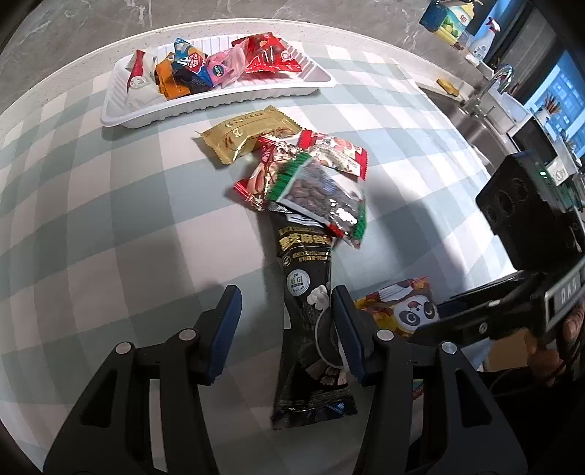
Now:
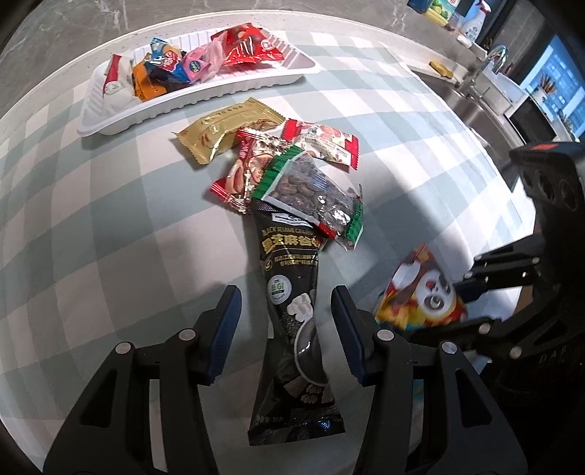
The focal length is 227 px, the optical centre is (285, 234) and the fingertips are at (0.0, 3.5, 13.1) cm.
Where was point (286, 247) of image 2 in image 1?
[303, 244]
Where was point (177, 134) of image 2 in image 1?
[201, 134]
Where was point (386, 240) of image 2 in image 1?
[389, 246]
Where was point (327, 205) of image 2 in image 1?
[336, 207]
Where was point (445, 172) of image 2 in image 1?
[445, 187]
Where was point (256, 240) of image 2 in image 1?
[272, 238]
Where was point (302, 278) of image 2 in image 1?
[318, 272]
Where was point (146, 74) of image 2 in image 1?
[171, 73]
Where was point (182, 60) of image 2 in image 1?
[206, 63]
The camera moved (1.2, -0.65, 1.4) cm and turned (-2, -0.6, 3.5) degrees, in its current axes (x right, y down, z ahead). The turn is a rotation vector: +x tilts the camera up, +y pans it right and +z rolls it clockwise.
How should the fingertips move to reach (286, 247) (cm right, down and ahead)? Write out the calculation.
In image 1: (303, 244)
Lens distortion: small
Corrected for the turn = (303, 244) rotated by (2, 0.6, -3.5) degrees = (306, 235)
Disparity in x = 306 - 286 = 20 px
Pixels from centre = 306 - 285 = 21 px
Depth = (focal length * move right - pixels from centre * move ahead) / disparity = (227 * 1.2 - 21 * 1.4) / 20 = (272.4 - 29.4) / 20 = 243 / 20 = 12.2 cm
Right of the camera = (x - centre x) * depth / focal length = (286 - 285) * 12.2 / 227 = 0.1 cm
Down from the camera = (y - centre y) * depth / focal length = (247 - 234) * 12.2 / 227 = 0.7 cm
Offset = (right, down, depth) - fingertips = (0.1, 0.7, 12.2) - (0.0, 3.5, 13.1) = (0.1, -2.8, -0.9) cm
Is that point where the fingertips would close? no
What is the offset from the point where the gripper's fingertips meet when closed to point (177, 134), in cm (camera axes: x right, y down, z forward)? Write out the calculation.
In image 1: (201, 134)
Lens distortion: too large to triangulate
Depth ~ 16.0 cm
Right of the camera ~ -9.0 cm
Down from the camera ~ -8.4 cm
Offset = (right, down, depth) - fingertips = (-9.0, -8.4, 16.0) - (0.0, 3.5, 13.1) = (-9.0, -11.9, 2.9) cm
Is that point where the fingertips would close? no
